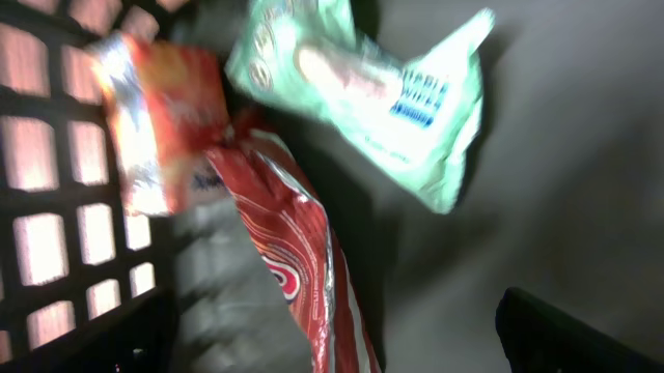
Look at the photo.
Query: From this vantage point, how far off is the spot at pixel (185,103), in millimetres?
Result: 144 millimetres.
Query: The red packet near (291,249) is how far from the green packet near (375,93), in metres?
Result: 0.079 metres.
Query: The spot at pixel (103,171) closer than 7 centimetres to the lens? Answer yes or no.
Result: No.
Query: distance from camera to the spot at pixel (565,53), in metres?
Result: 0.161 metres.
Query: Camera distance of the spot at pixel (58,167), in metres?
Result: 0.132 metres.
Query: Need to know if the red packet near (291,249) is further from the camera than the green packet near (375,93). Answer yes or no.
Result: Yes.
